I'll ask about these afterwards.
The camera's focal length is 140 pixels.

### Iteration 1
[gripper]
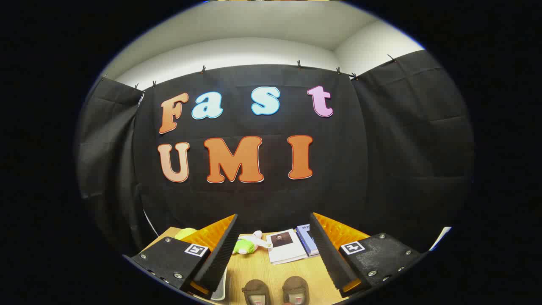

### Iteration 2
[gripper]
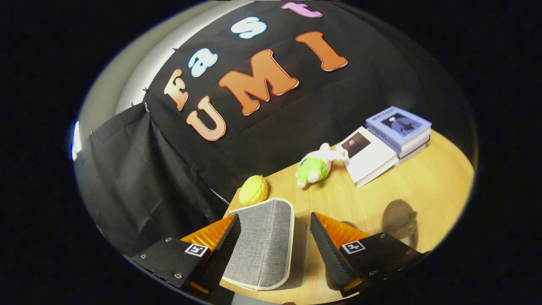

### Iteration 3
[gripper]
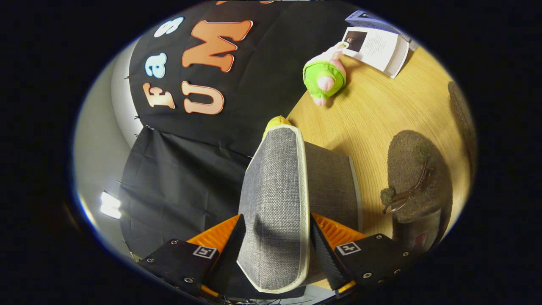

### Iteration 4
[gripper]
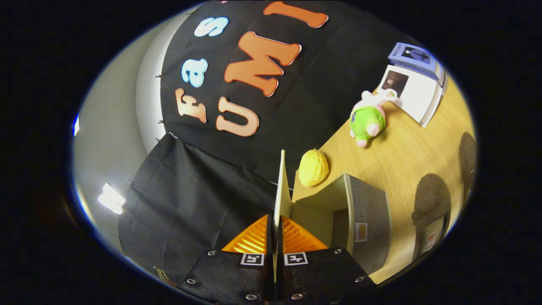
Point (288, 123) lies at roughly 76 cm from the camera.
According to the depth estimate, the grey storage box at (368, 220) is 17 cm from the camera.
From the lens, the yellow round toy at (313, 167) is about 54 cm away.
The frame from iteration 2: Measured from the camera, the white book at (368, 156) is 39 cm away.
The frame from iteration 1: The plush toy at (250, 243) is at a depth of 51 cm.
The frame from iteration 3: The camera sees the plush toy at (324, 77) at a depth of 25 cm.
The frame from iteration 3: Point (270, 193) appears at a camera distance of 13 cm.
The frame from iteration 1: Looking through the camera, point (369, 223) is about 80 cm away.
